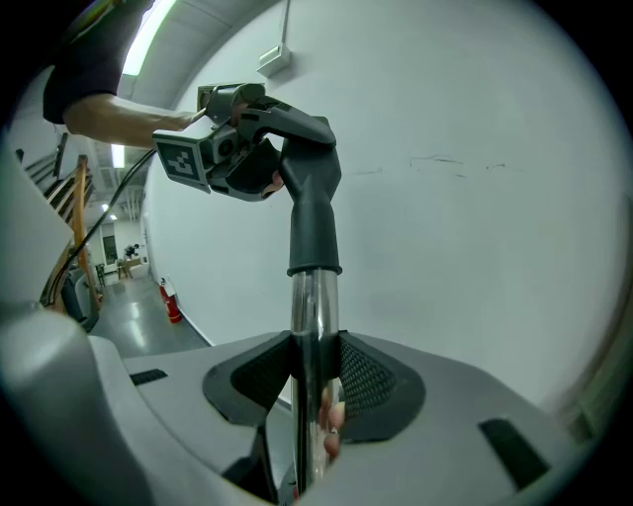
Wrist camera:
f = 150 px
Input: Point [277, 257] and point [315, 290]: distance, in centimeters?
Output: 27.2 cm
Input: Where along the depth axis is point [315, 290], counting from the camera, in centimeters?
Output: 9.9 cm
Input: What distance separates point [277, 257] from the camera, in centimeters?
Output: 35.4 cm
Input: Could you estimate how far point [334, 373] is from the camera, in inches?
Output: 3.5 in
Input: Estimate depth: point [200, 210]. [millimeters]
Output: 509 mm
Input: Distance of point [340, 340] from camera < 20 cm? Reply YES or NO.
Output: YES
